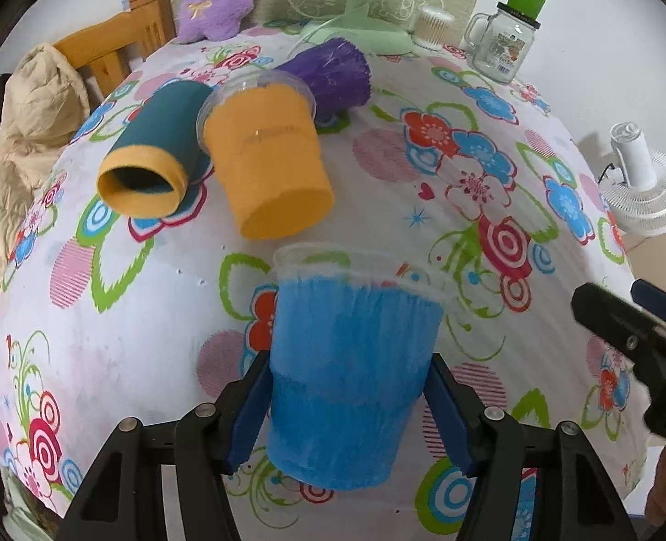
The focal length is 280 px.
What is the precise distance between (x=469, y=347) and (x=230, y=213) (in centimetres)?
17.1

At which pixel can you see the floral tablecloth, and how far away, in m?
[436, 219], 0.183 m

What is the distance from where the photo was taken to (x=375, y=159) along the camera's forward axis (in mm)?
203

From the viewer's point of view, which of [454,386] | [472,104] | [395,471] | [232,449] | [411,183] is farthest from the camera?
[472,104]

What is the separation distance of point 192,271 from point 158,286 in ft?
0.083

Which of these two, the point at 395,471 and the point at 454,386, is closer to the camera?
the point at 454,386

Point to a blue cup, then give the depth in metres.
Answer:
[349,375], 0.086 metres

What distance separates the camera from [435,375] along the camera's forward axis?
0.316 feet

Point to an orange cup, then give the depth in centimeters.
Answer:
[271, 155], 12.4 centimeters

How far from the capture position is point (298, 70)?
0.541 feet

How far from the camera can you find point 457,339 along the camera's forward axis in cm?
14.9

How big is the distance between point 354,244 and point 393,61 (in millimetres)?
300

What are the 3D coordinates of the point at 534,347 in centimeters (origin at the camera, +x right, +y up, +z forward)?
(13.6, -5.1, 15.0)

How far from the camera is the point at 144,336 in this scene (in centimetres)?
13.6

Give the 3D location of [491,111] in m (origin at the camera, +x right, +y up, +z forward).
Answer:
(0.192, 0.199, 0.266)

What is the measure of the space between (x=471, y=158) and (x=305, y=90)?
0.523 ft

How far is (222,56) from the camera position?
0.283 meters

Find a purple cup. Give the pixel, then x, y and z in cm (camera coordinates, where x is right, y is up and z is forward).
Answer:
(331,72), at (-0.3, 14.4, 16.8)

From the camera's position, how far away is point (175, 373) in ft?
0.425

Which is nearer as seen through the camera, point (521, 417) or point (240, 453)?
point (240, 453)

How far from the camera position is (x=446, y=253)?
0.566 ft
